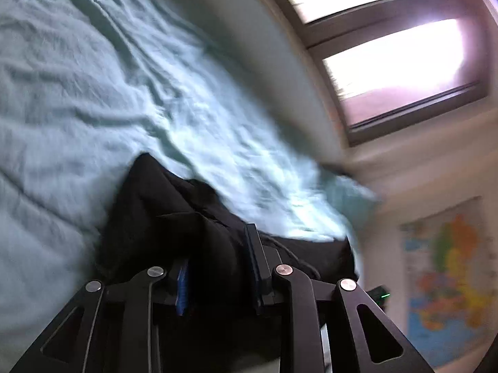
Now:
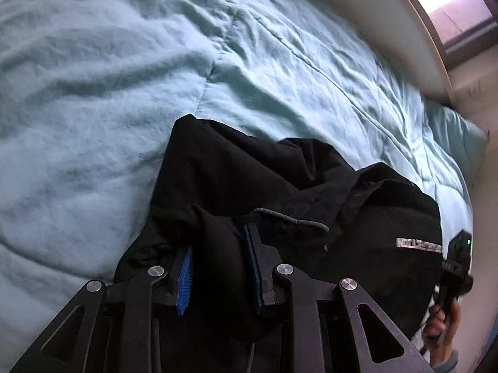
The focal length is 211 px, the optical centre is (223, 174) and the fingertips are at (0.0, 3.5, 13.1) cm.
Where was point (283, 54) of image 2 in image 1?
[197, 125]
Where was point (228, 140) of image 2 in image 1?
[165, 176]
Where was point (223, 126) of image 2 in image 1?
[160, 165]
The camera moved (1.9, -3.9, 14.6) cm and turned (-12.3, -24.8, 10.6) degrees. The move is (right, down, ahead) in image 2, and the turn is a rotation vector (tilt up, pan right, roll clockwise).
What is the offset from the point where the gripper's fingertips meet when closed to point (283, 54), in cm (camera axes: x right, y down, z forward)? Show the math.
In image 1: (197, 125)
Lens distortion: too large to triangulate
Depth: about 22.6 cm
Right of the camera: about 7.6 cm
Down from the camera: about -15.1 cm
Offset = (right, down, depth) - fingertips = (7.6, -15.1, 22.6) - (0.0, 3.5, 13.1) = (7.6, -18.6, 9.5) cm
Between the fingers? no
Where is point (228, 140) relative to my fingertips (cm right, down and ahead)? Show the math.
In image 1: (165, 176)
Lens distortion: too large to triangulate
Depth: about 15.7 cm
Right of the camera = (x - centre x) * depth / focal length = (228 - 223) * 15.7 / 211 = 0.4 cm
Down from the camera = (y - centre y) * depth / focal length = (140 - 174) * 15.7 / 211 = -2.5 cm
Offset = (right, down, depth) - fingertips = (0.4, -2.5, 15.7) - (0.0, 3.5, 13.1) = (0.4, -6.0, 2.6) cm
Between the fingers? no
